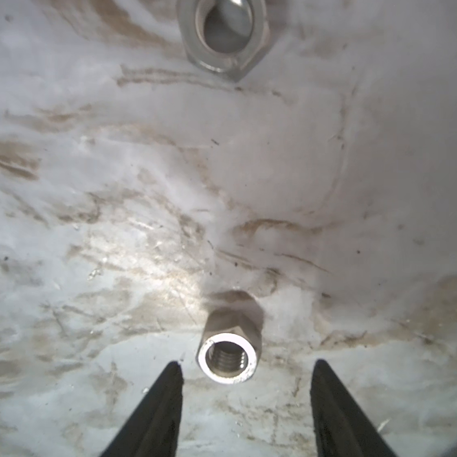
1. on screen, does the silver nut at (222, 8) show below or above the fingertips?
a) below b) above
b
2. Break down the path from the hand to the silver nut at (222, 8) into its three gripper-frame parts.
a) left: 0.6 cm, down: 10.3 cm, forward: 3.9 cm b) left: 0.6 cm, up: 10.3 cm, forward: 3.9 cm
b
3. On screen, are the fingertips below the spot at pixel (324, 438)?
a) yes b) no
b
